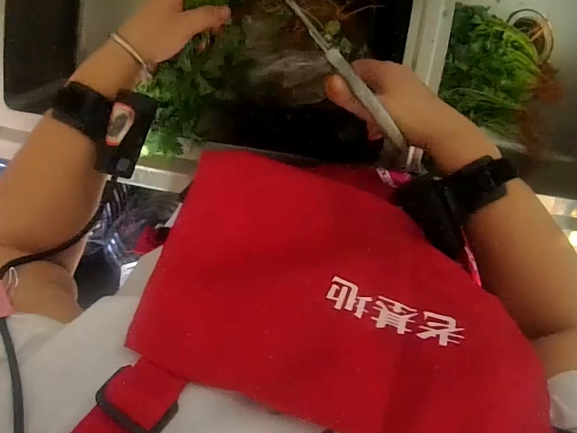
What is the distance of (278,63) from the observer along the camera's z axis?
456 mm

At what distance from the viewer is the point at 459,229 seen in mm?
349

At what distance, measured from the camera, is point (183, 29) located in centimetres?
34.9

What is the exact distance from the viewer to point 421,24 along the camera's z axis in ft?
1.376

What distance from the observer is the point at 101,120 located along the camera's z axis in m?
0.317

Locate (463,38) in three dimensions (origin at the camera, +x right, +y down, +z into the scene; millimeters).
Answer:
(268, -255, 556)

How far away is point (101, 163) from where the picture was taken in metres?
0.313

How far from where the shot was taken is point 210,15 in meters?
0.353

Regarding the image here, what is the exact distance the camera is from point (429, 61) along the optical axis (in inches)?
17.33

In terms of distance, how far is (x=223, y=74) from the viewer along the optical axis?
1.495ft
